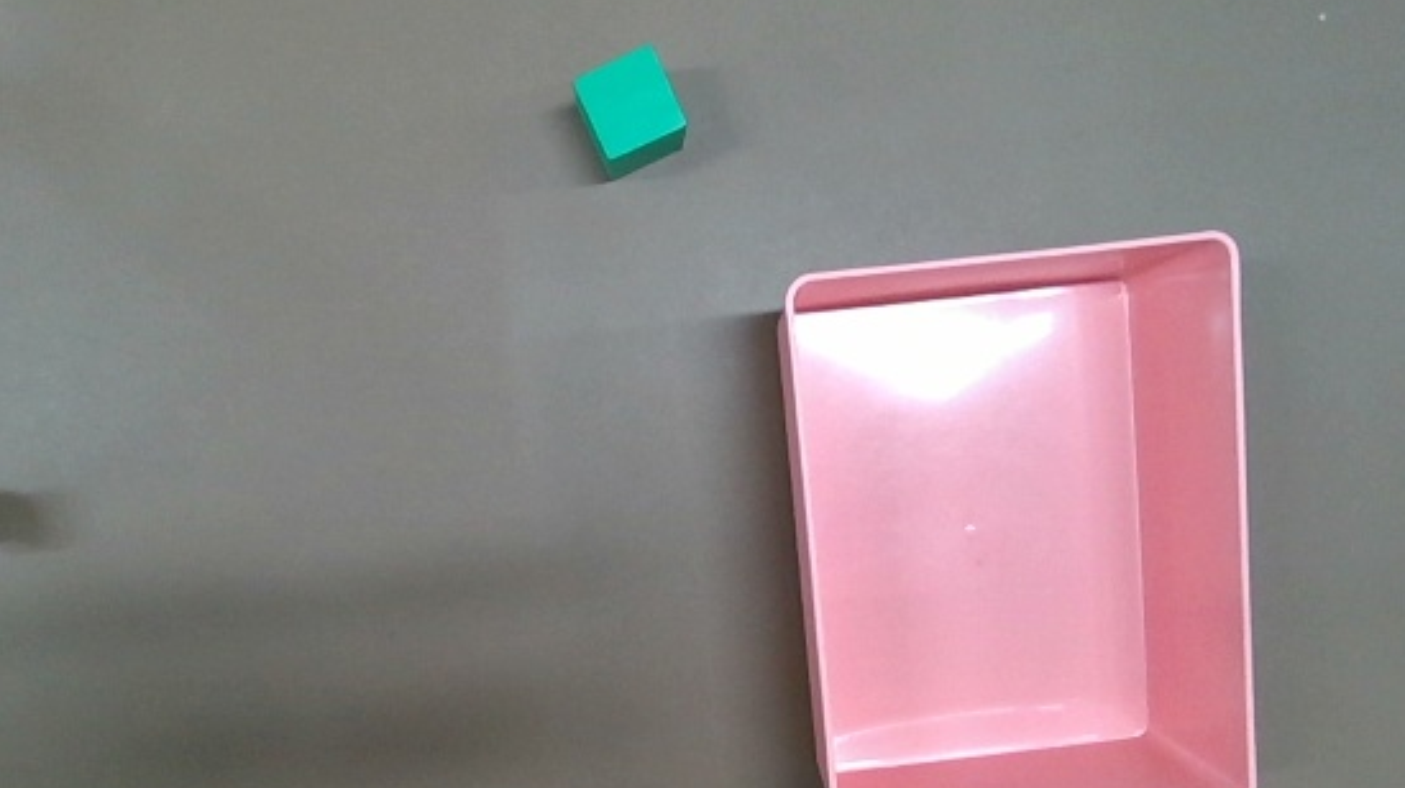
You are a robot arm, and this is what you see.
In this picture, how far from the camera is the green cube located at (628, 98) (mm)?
543 millimetres or so.
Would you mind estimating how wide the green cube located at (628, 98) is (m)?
0.050 metres or so.
